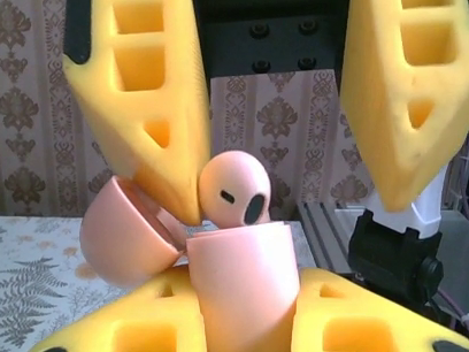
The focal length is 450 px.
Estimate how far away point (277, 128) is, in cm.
74.9
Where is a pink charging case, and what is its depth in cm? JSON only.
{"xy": [243, 318], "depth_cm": 7.4}
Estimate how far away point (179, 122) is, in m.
0.085
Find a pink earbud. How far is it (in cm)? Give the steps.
Location: (235, 189)
Edges: (199, 189), (270, 189)
Span in pixels = 270 - 199 = 71 px
Actual span ~ 1.4 cm
Distance from the camera = focal length * actual span / span in pixels = 450 * 1.4 / 71 = 8.9 cm
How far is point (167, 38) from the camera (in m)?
0.092
